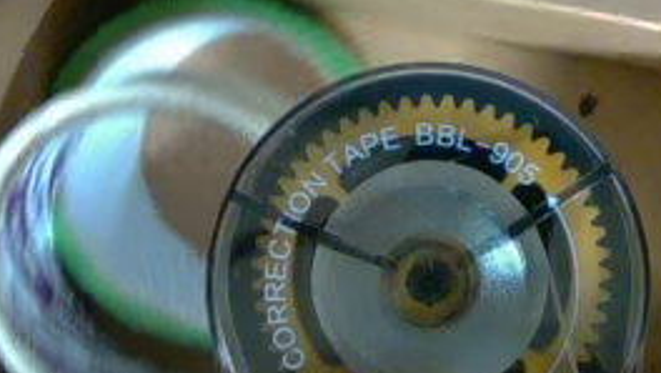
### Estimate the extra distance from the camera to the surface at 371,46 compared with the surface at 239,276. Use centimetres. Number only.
15.7

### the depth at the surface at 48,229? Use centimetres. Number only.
21.8

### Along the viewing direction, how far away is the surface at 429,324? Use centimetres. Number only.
8.4

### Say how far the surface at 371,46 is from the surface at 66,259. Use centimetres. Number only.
10.3

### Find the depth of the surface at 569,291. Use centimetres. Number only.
8.2

